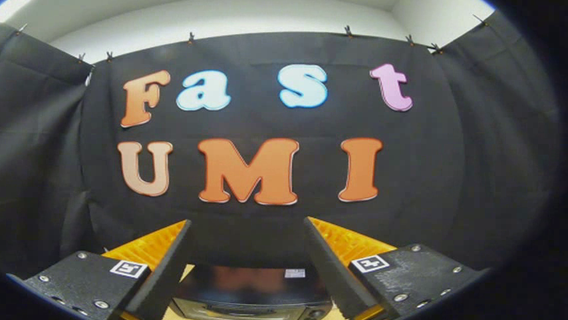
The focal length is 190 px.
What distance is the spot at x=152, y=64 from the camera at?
Roughly 0.569 m.

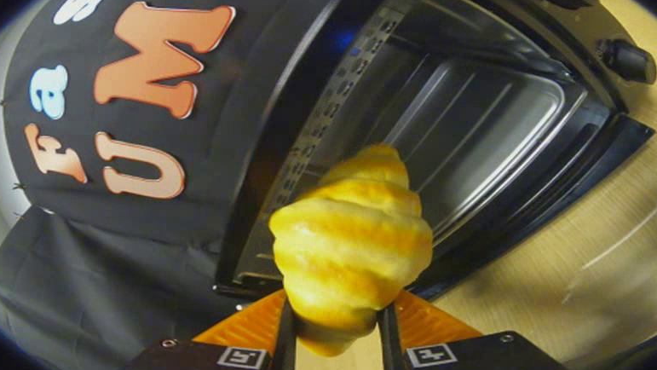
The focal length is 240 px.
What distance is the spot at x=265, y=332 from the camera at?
Roughly 0.088 m.

